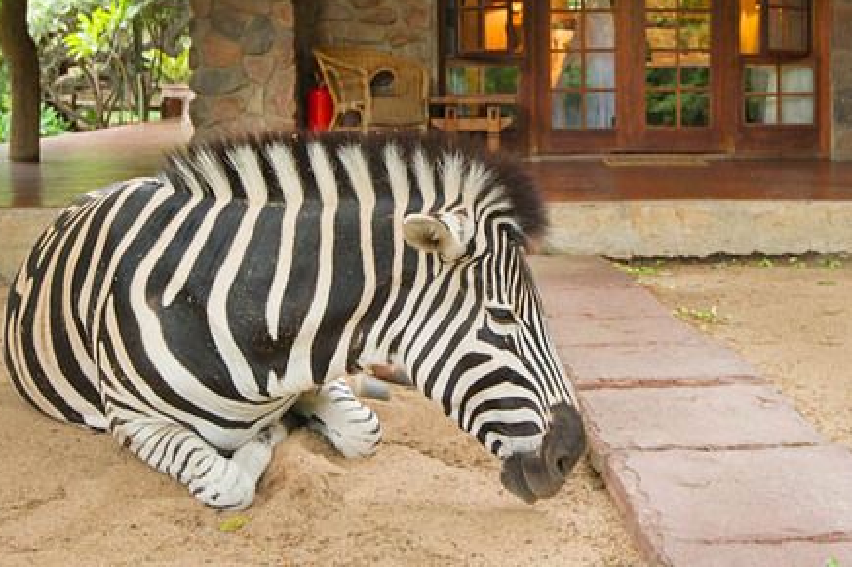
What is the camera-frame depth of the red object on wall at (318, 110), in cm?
811.7
